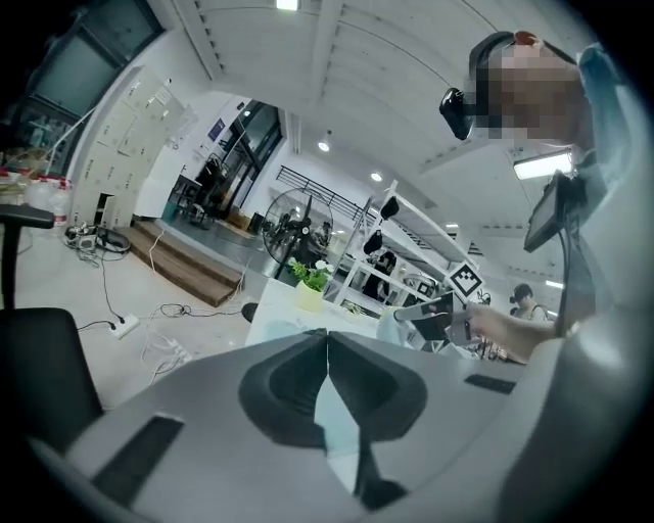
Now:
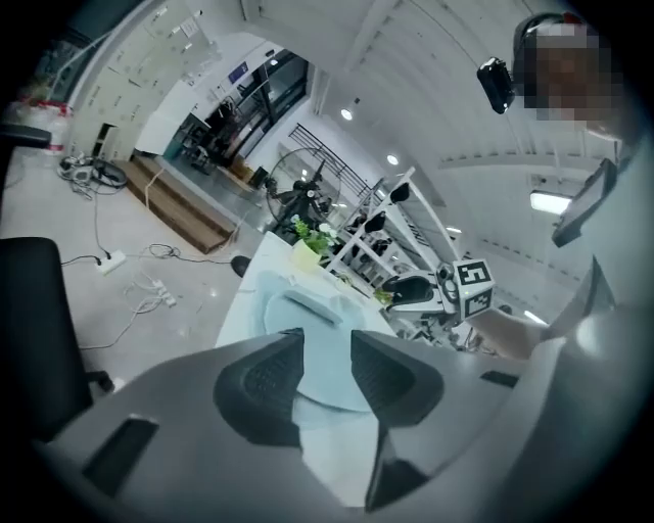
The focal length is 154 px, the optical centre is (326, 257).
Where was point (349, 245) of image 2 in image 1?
[354, 270]
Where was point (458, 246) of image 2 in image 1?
[461, 241]
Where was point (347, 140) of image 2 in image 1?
[331, 170]
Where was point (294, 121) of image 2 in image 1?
[278, 164]
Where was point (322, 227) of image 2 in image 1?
[318, 264]
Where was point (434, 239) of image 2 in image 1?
[435, 242]
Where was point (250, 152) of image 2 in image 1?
[244, 201]
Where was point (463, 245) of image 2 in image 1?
[465, 238]
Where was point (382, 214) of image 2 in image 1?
[378, 232]
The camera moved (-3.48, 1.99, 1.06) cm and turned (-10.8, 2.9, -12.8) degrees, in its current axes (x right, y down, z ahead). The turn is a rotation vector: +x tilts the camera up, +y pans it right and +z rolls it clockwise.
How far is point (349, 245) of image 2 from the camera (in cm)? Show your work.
Match in image 1: (354, 270)
Lens distortion: small
Without the rotation = (354, 270) rotated by (10.8, -2.9, 12.8) degrees = (346, 246)
Shift in x = 346 - 349 = -3 px, too small to triangulate
Estimated depth: about 151.7 cm
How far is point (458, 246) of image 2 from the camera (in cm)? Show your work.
Match in image 1: (461, 241)
Lens distortion: too large to triangulate
Estimated depth: about 247.8 cm
